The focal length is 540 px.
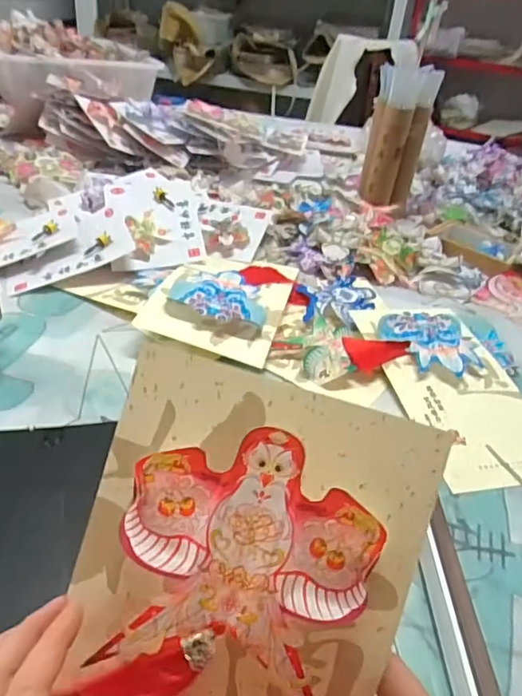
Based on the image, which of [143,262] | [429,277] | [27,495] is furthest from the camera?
[429,277]

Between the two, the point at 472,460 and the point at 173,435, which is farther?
the point at 472,460

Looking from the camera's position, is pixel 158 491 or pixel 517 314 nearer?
pixel 158 491

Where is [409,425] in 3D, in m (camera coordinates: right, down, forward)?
(0.077, 0.040, 0.283)

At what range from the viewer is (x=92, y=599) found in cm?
29.1

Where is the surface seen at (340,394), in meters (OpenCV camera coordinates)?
(0.102, 0.060, 0.698)

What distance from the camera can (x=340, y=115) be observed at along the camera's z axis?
7.860 ft

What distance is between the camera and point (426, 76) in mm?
1075

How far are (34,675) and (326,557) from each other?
0.474ft

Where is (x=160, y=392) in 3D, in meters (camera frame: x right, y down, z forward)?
(-0.054, 0.024, 0.295)

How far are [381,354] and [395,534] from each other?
473mm

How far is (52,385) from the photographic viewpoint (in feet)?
2.114

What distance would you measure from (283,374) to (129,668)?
46.0 cm

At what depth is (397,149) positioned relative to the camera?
1134 mm

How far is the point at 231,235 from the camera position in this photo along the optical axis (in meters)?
0.964

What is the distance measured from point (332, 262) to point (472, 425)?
0.422 metres

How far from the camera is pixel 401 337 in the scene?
746 millimetres

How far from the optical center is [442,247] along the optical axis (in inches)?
41.33

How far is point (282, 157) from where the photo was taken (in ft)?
4.641

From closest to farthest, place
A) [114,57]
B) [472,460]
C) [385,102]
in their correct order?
[472,460]
[385,102]
[114,57]

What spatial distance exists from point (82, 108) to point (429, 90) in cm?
72.6

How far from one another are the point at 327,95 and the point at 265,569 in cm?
245.5

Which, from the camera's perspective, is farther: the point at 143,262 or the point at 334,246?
the point at 334,246
